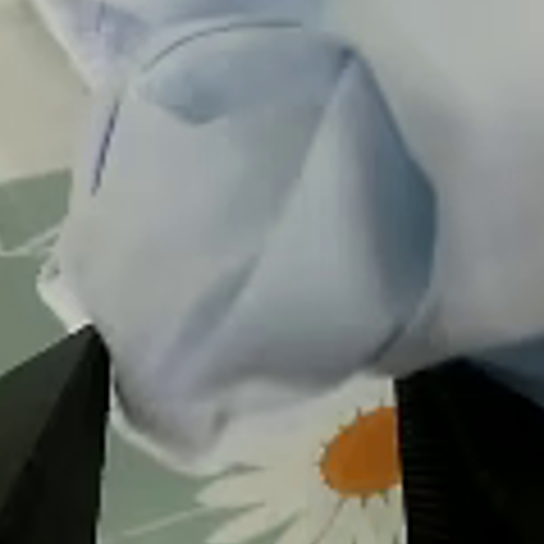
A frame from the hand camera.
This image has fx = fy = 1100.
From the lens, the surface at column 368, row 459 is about 35.4 cm away.
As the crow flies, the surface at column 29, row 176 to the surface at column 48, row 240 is 1.9 cm.
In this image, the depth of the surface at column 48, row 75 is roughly 24.8 cm.
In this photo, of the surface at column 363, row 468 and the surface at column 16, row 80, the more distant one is the surface at column 363, row 468.
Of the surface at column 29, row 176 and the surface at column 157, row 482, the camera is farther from the surface at column 157, row 482.
